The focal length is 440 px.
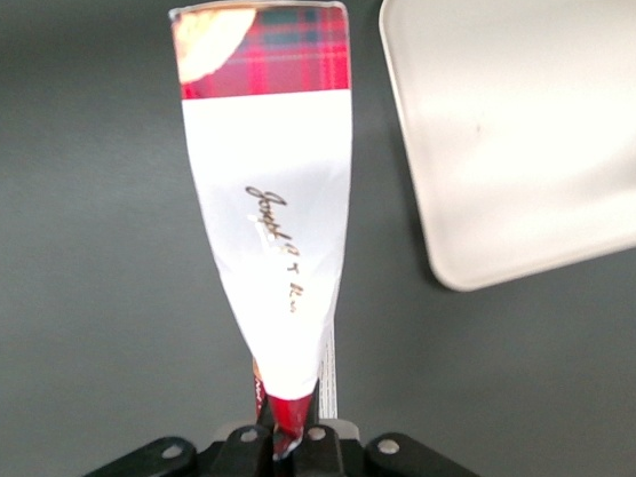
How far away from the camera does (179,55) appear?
0.379 ft

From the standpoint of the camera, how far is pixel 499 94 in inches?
15.12

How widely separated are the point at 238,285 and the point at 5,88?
1.147 ft

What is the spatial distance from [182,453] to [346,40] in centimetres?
11.2

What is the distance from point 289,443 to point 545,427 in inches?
15.93

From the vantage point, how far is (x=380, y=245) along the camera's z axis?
0.391 metres

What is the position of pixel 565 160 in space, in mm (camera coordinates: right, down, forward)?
(222, -70, 396)

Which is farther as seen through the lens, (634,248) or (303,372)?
(634,248)

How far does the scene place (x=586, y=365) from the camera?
42.0cm

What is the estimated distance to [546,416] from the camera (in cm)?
42.3

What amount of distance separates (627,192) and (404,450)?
410 millimetres

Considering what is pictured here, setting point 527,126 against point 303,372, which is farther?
point 527,126

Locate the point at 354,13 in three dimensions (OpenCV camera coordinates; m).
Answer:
(0.030, -0.184, 0.367)

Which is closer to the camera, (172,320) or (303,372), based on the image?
(303,372)

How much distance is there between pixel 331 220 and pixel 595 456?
470mm

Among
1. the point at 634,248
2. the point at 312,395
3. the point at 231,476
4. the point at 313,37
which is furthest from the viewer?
the point at 634,248

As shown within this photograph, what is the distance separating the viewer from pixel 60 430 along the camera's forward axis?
392mm

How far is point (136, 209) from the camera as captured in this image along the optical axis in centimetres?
37.4

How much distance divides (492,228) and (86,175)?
0.352 metres

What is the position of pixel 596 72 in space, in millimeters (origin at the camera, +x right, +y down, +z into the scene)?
(244, -145, 388)

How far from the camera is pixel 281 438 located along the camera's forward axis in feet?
0.399

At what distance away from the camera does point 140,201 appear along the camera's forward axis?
373 mm

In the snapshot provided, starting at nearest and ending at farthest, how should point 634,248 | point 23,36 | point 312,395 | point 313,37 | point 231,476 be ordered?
point 231,476 < point 313,37 < point 312,395 < point 23,36 < point 634,248
